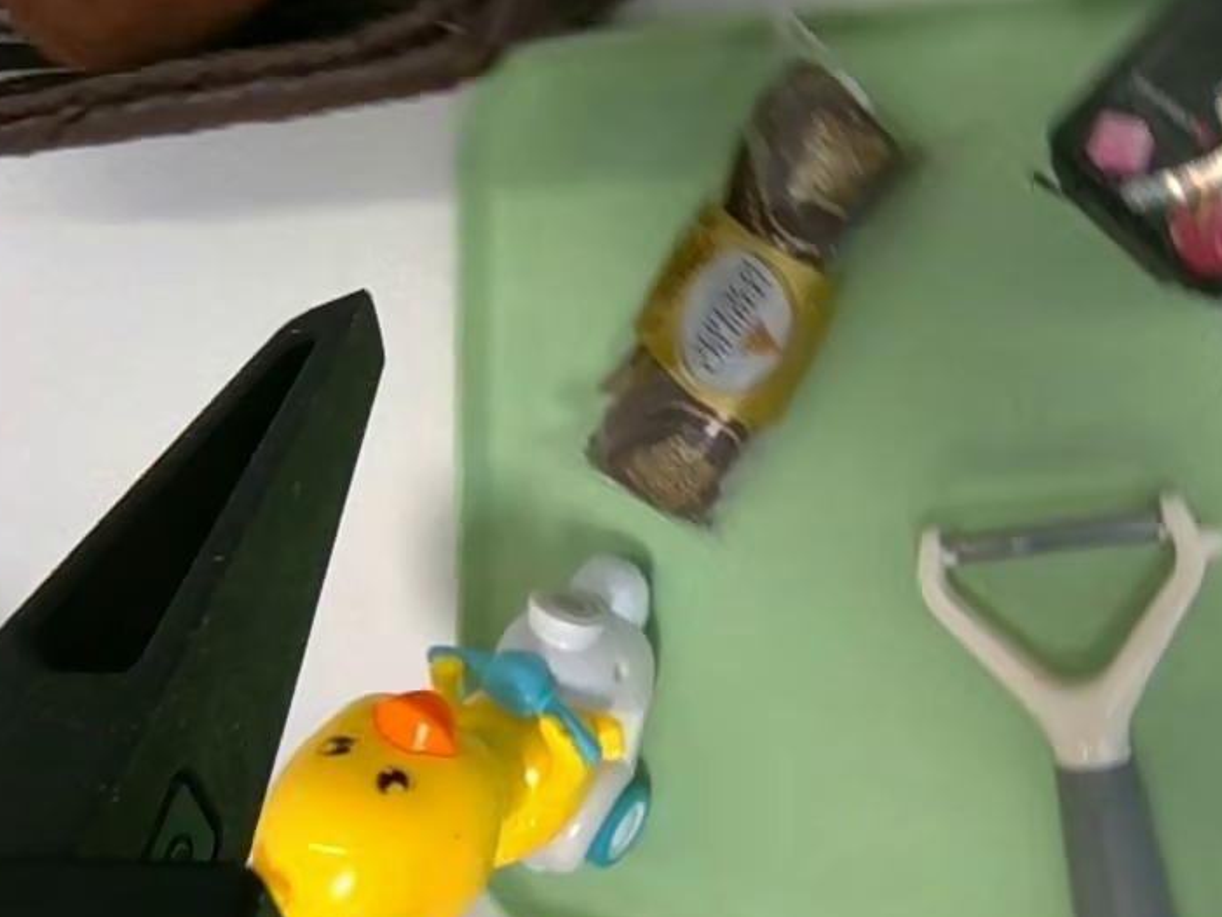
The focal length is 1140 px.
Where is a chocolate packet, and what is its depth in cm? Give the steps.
Pixel: (734, 319)
Opposite edges: (640, 498), (857, 88)
Span in the image = sqrt((857 - 640)^2 + (498 - 88)^2) = 464 px
Real span ≈ 11.4 cm
Distance from the camera = focal length * real span / span in the image = 1140 * 11.4 / 464 = 28.0 cm
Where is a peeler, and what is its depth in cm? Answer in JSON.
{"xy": [1083, 706], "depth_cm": 25.8}
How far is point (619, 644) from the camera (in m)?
0.301
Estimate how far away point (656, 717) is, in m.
0.326
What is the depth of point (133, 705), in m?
0.075
